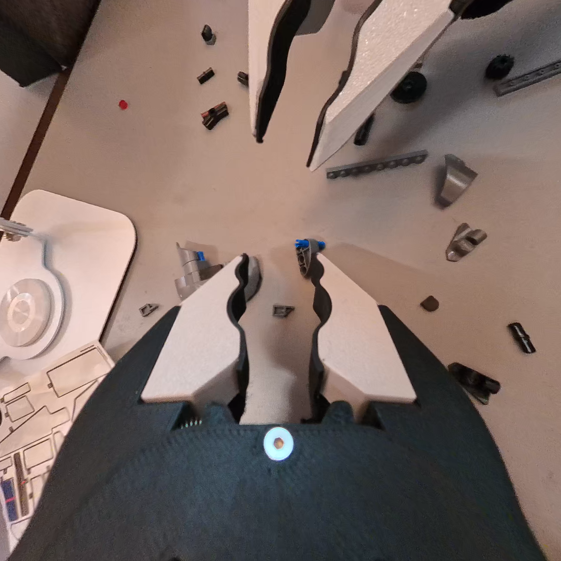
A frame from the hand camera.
Q1. Distance of the blue pin at <302, 244> from the lens (mm)? Roughly is fine.
A1. 154

Q2. Distance of the long grey beam at <376, 165> from the lens (mm)? Roughly is fine.
A2. 162

Q3. Distance of pixel <356, 475> from the lens (mm)? Roughly is fine.
A3. 45

Q4. Distance of pixel <473, 399> from the lens (mm)? Roughly is fine.
A4. 133

Q5. Distance of pixel <61, 29> from the lens (mm)? Roughly is fine.
A5. 257

